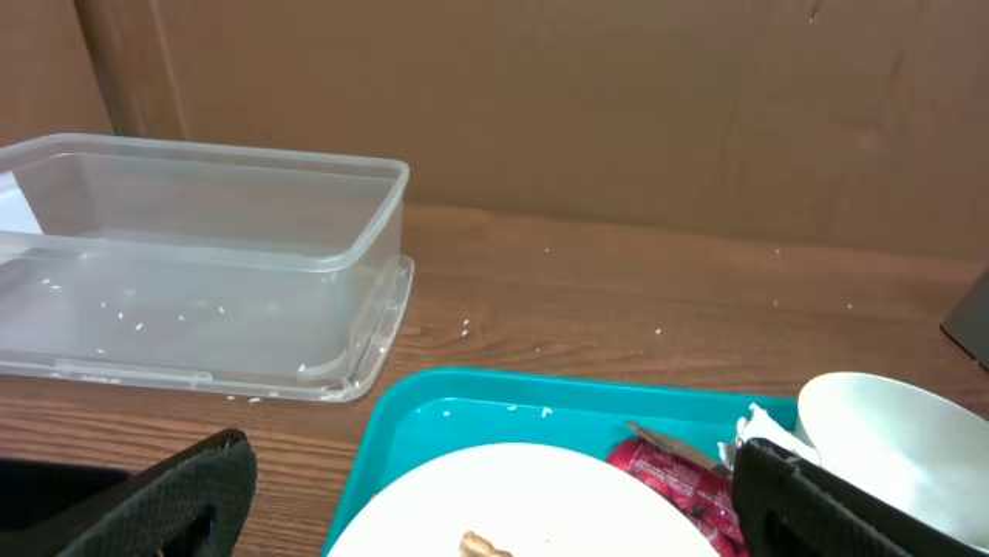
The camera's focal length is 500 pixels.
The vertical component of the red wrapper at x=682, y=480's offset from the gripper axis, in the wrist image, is 14.9 centimeters down.
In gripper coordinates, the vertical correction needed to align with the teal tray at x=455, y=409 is 14.8 centimeters down.
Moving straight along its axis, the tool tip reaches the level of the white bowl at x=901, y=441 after 16.1 centimeters.
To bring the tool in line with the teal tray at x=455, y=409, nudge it left.
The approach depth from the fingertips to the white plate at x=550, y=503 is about 11.2 centimeters.
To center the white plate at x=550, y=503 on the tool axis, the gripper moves 2.9 centimeters right and 14.6 centimeters down.
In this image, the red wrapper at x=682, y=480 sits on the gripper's right.
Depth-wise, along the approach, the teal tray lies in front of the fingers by 18.7 centimeters.
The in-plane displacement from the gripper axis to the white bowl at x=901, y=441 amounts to 25.0 centimeters right and 15.2 centimeters down.
